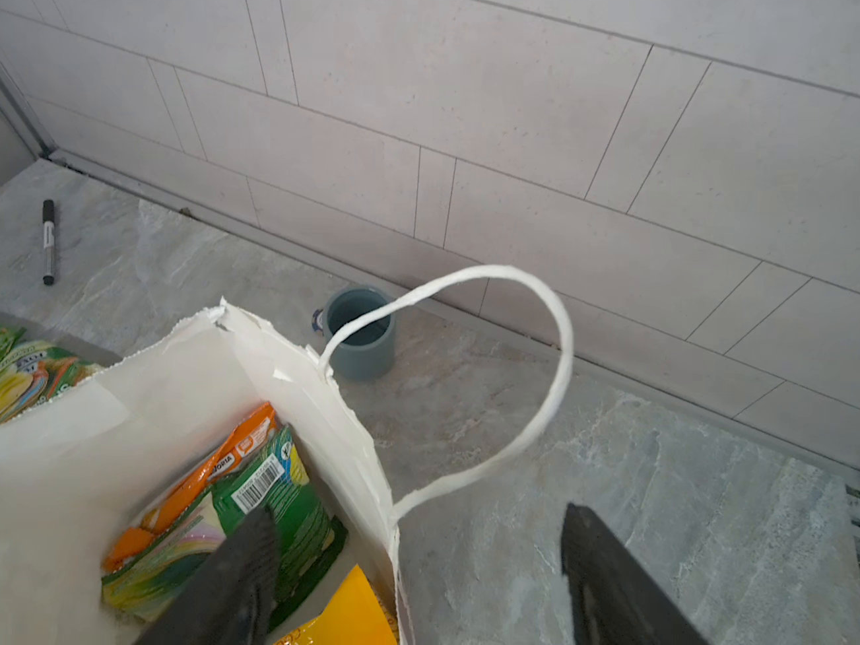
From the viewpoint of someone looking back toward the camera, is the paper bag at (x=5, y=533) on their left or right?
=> right
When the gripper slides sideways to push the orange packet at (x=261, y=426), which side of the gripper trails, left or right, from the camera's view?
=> right
